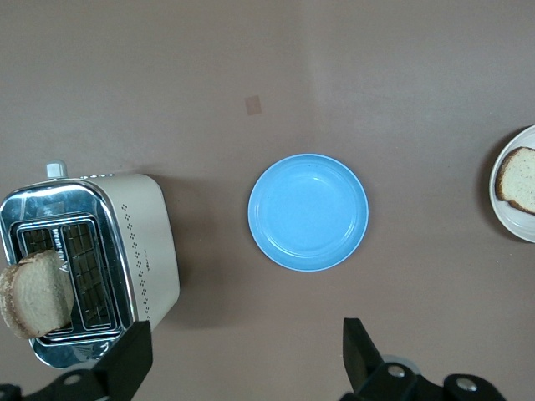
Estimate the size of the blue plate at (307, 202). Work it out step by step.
True size ≈ 19.8 cm
Edge pixels: (248, 212), (368, 212)
Size in pixels = 368 − 248 = 120 px
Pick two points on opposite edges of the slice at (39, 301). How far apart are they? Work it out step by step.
True size ≈ 9.6 cm
Edge pixels: (19, 262), (53, 329)
Size in pixels = √((53 − 19)² + (329 − 262)²) = 75 px
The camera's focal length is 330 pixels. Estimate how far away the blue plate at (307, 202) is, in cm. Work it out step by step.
Depth = focal length × true size / size in pixels = 330 × 19.8 / 120 = 54.5 cm
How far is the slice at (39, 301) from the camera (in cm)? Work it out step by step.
Depth = focal length × true size / size in pixels = 330 × 9.6 / 75 = 42.2 cm
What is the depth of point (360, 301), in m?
0.578
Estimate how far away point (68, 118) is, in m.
0.564
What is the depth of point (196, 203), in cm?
57.1
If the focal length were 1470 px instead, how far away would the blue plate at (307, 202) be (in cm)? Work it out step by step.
Depth = focal length × true size / size in pixels = 1470 × 19.8 / 120 = 242.6 cm
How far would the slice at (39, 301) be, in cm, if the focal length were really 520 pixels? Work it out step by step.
Depth = focal length × true size / size in pixels = 520 × 9.6 / 75 = 66.6 cm
